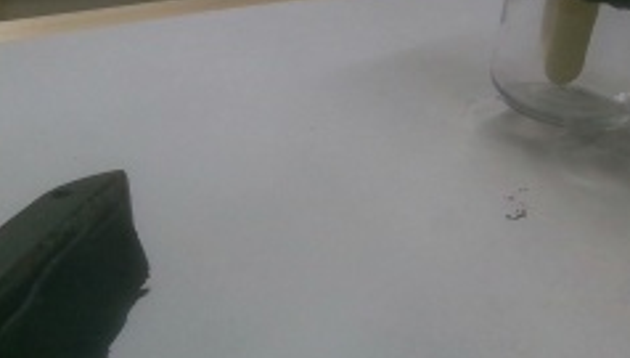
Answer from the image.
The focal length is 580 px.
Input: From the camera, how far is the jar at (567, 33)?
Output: 267 mm.
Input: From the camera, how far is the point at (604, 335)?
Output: 207 mm.
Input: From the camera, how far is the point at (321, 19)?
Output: 466 mm.
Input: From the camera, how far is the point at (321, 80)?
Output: 366 mm.
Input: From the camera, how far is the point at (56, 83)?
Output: 331 mm.
